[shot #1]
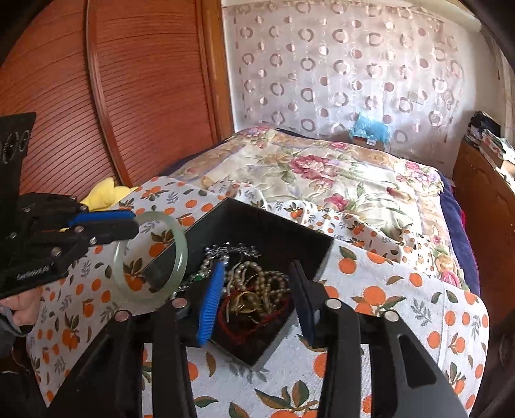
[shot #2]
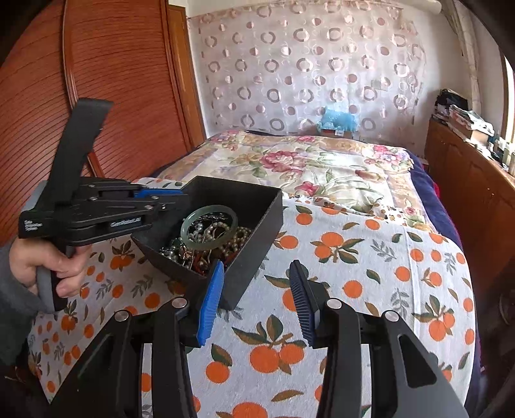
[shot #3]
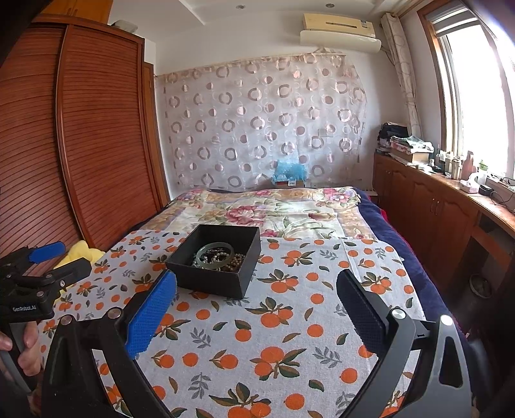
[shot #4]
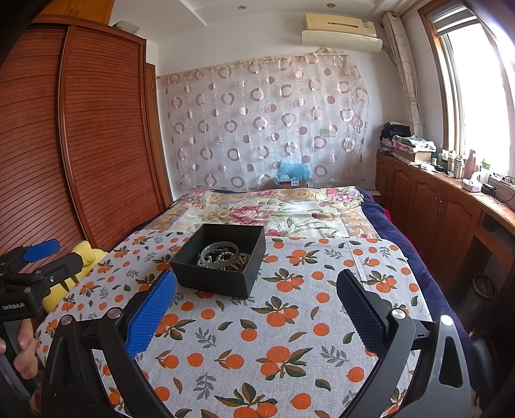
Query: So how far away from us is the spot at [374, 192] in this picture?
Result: 191.6 cm.
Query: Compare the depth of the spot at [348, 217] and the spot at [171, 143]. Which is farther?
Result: The spot at [171, 143].
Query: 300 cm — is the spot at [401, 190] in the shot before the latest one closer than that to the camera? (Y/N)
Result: Y.
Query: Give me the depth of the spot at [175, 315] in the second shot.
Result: 6.5 cm.
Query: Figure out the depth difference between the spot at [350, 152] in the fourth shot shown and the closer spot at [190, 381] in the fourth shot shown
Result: 171.8 cm.
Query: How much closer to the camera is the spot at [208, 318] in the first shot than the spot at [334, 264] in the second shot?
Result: 12.4 cm.
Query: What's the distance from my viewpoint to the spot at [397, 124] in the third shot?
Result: 150.4 cm.
